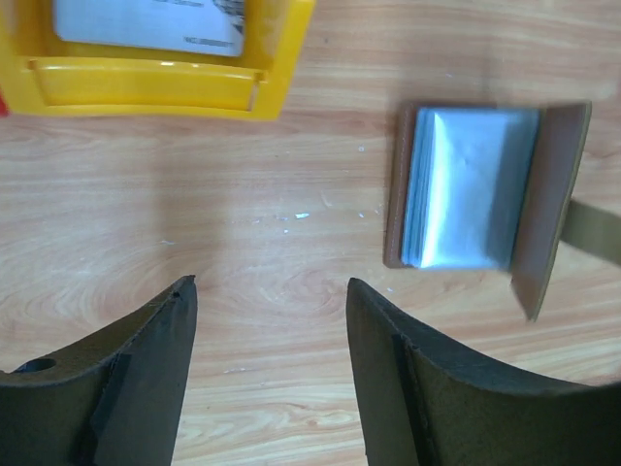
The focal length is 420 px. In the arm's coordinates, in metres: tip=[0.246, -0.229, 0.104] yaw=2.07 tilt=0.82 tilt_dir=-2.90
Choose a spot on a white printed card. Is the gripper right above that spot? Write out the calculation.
White printed card: pixel (147, 23)
Spot straight below the gripper: (227, 249)
Gap right in the image ≈ -0.042 m
Gap up in the image ≈ 0.112 m
Image right, in the arm's axes = (cos(yaw), sin(yaw)) = (cos(2.07), sin(2.07)) = (-0.479, 0.878)
Image up, in the arm's axes = (-sin(yaw), cos(yaw)) = (-0.878, -0.479)
Move = gap right × image right + gap up × image up = -0.042 × (-0.479, 0.878) + 0.112 × (-0.878, -0.479) = (-0.078, -0.091) m
Target = tip + move = (0.246, -0.229) + (-0.078, -0.091) = (0.168, -0.320) m
Distance to move = √((-0.078)² + (-0.091)²) = 0.120 m
Lined up (within 0.02 m)? 0.120 ≥ 0.02, so no
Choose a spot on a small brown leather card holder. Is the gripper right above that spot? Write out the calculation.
Small brown leather card holder: pixel (476, 189)
Spot straight below the gripper: (227, 249)
Gap right in the image ≈ 0.149 m
Gap up in the image ≈ 0.036 m
Image right, in the arm's axes = (cos(yaw), sin(yaw)) = (cos(2.07), sin(2.07)) = (-0.479, 0.878)
Image up, in the arm's axes = (-sin(yaw), cos(yaw)) = (-0.878, -0.479)
Move = gap right × image right + gap up × image up = 0.149 × (-0.479, 0.878) + 0.036 × (-0.878, -0.479) = (-0.103, 0.114) m
Target = tip + move = (0.246, -0.229) + (-0.103, 0.114) = (0.143, -0.115) m
Distance to move = √((-0.103)² + 0.114²) = 0.154 m
Lined up (within 0.02 m)? 0.154 ≥ 0.02, so no
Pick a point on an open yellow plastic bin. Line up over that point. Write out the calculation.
Open yellow plastic bin: pixel (147, 82)
Spot straight below the gripper: (227, 249)
Gap right in the image ≈ -0.041 m
Gap up in the image ≈ 0.079 m
Image right, in the arm's axes = (cos(yaw), sin(yaw)) = (cos(2.07), sin(2.07)) = (-0.479, 0.878)
Image up, in the arm's axes = (-sin(yaw), cos(yaw)) = (-0.878, -0.479)
Move = gap right × image right + gap up × image up = -0.041 × (-0.479, 0.878) + 0.079 × (-0.878, -0.479) = (-0.050, -0.074) m
Target = tip + move = (0.246, -0.229) + (-0.050, -0.074) = (0.196, -0.303) m
Distance to move = √((-0.050)² + (-0.074)²) = 0.089 m
Already lined up (within 0.02 m)? 0.089 ≥ 0.02, so no
